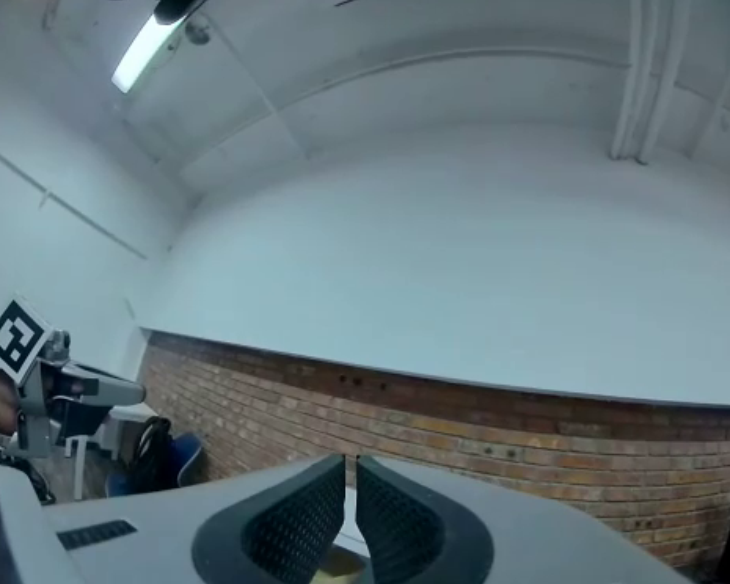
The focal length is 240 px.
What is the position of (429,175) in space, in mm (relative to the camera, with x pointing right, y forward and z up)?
(370, 1336, 686)

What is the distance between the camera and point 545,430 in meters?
0.67

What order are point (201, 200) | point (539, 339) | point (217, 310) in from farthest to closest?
point (201, 200), point (217, 310), point (539, 339)

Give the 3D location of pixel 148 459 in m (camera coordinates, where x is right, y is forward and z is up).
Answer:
(-1.164, 0.781, -0.833)

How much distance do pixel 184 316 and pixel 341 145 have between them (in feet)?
6.00

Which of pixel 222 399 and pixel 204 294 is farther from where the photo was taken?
pixel 204 294

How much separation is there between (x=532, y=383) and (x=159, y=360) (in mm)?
2611

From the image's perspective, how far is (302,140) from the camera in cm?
183.8

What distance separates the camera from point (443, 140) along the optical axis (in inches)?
58.32

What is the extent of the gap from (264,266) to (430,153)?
1.26m

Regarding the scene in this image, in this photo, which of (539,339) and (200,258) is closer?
(539,339)

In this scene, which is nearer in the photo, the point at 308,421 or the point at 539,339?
the point at 539,339

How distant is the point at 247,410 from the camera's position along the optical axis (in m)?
1.11

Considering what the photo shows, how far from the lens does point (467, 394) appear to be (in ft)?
2.73

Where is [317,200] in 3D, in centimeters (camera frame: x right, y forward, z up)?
(-30.7, 155.9, 61.8)

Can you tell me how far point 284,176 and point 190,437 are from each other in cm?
210.1

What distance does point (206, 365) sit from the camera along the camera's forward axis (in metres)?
1.40

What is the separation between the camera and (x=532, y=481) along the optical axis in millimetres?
586

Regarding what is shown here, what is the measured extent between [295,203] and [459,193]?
1.07 metres

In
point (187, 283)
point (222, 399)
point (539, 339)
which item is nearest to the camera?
point (539, 339)

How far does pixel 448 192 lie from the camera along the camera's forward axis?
1.22 meters

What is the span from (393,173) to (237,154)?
160.2 cm

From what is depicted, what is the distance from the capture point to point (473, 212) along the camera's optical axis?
1.10m
